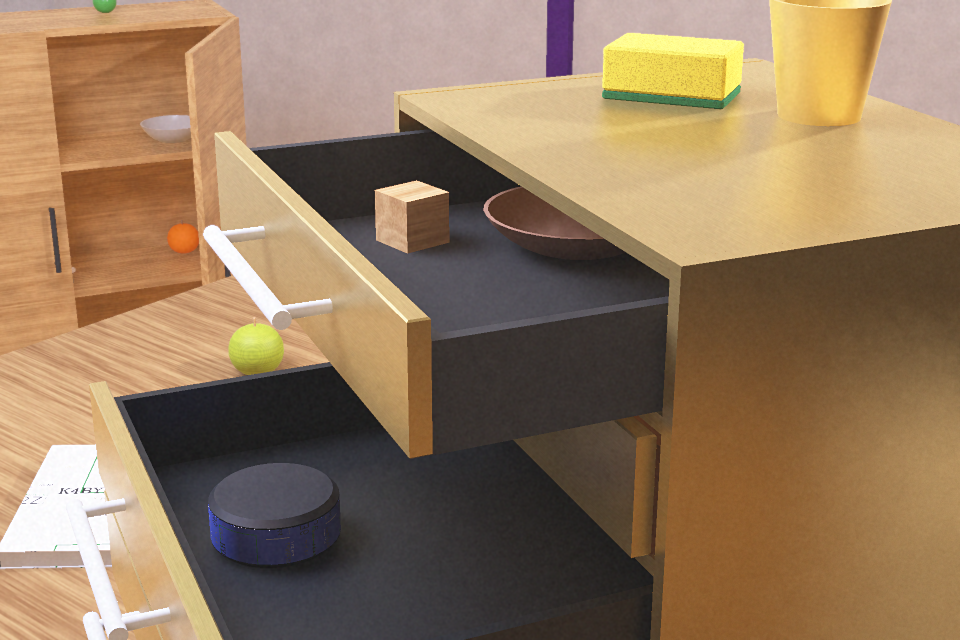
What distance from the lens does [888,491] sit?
0.81 meters

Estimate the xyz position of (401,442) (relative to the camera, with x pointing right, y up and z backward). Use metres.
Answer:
(-0.038, -0.059, -0.698)

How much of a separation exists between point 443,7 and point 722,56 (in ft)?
10.44

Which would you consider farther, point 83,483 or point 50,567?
point 83,483

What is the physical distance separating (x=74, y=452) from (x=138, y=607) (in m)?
0.51

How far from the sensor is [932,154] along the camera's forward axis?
88.7 cm

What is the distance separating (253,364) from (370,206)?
61.3 centimetres

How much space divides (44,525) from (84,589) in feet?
0.31

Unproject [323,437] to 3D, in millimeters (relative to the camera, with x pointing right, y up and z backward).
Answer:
(-118, -89, -1087)

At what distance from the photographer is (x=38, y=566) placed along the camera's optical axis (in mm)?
1258

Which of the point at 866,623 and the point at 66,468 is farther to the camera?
the point at 66,468

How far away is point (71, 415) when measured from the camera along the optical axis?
1542 millimetres

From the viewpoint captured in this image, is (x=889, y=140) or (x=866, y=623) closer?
(x=866, y=623)

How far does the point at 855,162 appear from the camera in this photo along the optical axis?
2.854ft

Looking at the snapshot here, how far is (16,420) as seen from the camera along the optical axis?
1531 millimetres

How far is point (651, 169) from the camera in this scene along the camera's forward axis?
0.85 m

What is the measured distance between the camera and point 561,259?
0.95m
